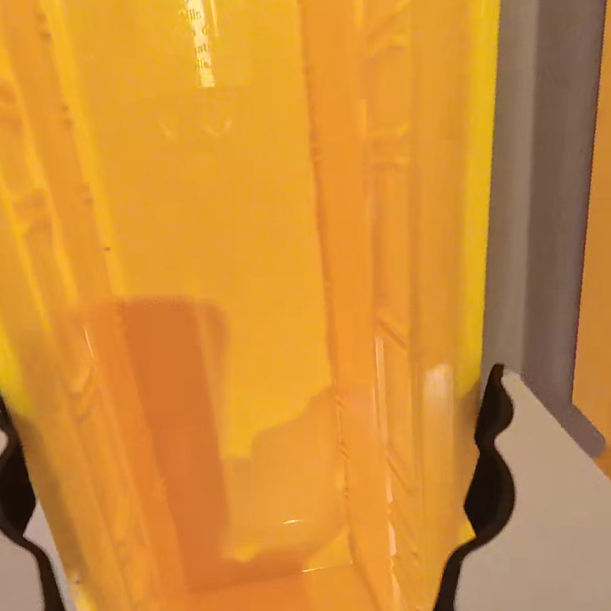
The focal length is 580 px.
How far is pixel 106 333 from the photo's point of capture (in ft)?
0.60

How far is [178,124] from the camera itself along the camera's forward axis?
203 mm

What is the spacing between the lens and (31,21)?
0.17 meters

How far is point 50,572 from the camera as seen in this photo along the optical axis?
0.225ft

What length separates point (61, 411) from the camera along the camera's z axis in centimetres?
12.9

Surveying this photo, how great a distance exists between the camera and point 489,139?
0.425 ft

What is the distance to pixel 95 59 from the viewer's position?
0.19 metres

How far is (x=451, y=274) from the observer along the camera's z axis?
135 millimetres

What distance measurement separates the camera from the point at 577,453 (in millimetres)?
102
